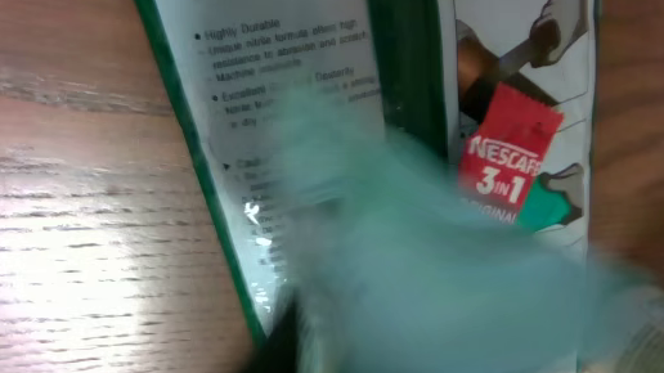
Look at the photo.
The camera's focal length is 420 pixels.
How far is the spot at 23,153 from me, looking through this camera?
10.9 centimetres
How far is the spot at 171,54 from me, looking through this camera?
10.3 centimetres
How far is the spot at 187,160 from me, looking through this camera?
12.1 centimetres
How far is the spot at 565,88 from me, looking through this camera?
13.1 centimetres
